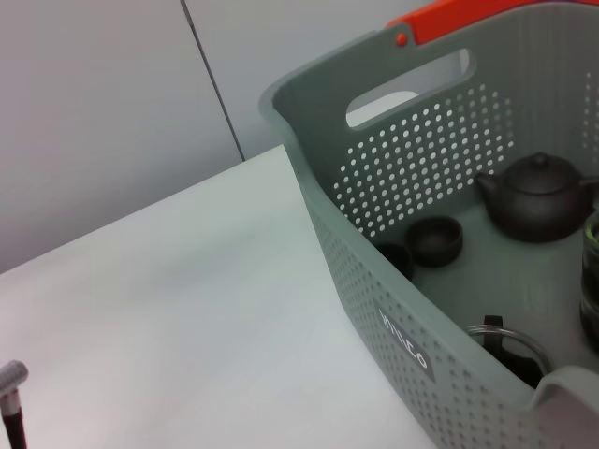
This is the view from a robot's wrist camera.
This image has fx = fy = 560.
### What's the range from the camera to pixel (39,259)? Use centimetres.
66.2 centimetres.

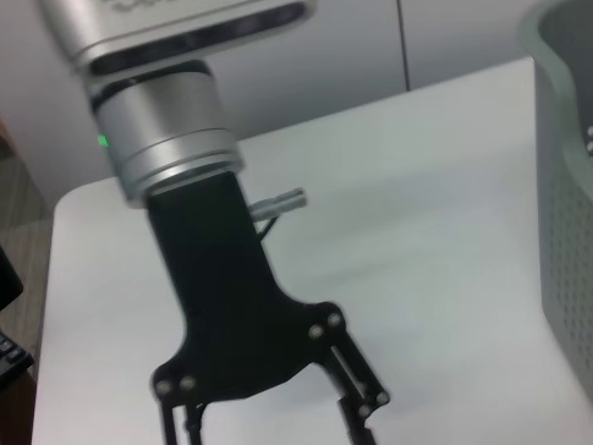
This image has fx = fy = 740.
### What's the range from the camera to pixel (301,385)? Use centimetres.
45.5 centimetres.

